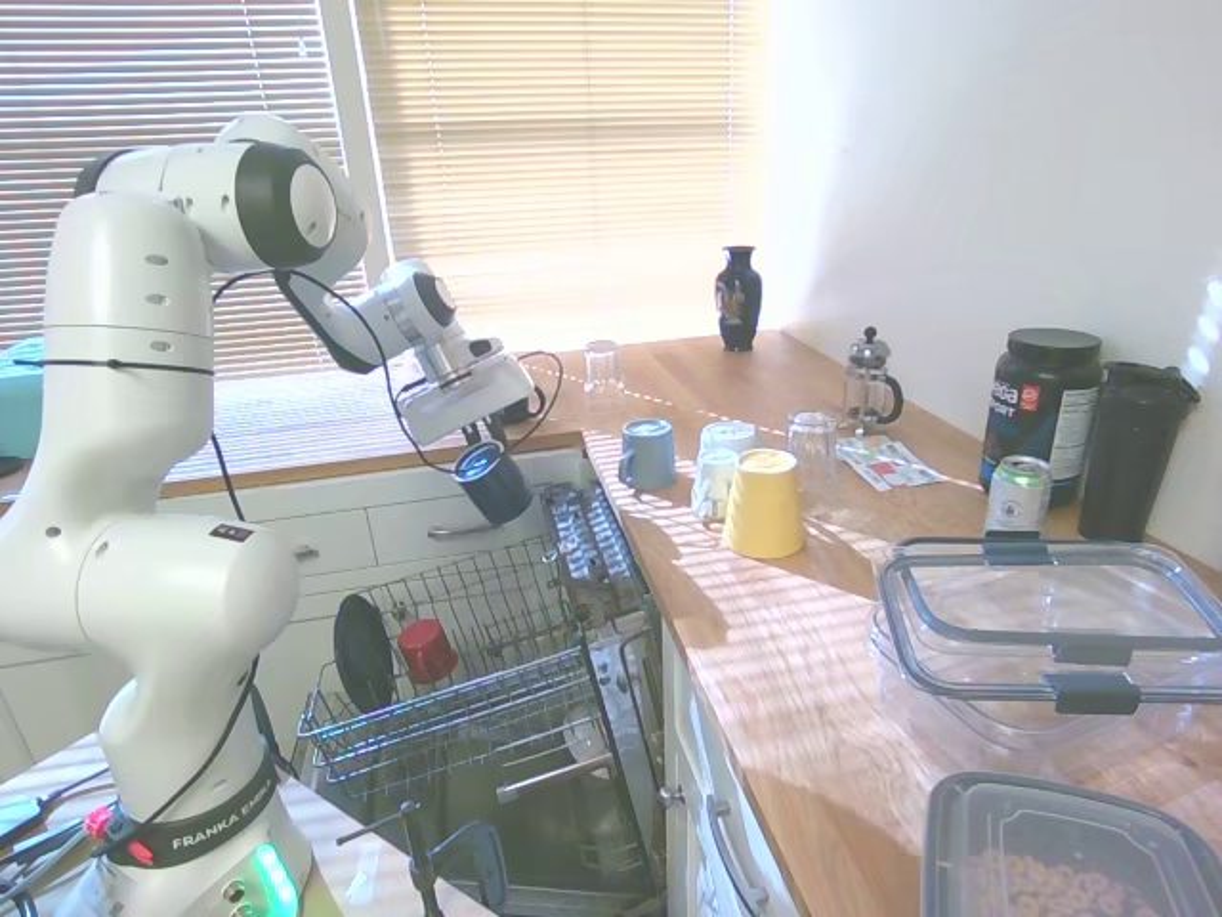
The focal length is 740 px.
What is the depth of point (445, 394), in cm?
112.3
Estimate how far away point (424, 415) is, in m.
1.13
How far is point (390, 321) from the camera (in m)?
0.99
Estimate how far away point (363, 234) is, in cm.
80.2
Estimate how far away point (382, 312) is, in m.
0.99
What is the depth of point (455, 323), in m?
1.11
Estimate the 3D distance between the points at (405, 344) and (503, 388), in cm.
16.1
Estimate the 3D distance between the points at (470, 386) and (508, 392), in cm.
5.9
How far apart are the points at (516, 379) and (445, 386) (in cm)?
10.6
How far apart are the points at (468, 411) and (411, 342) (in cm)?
14.5
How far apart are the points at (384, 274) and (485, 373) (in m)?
0.20
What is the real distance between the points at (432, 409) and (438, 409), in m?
0.01
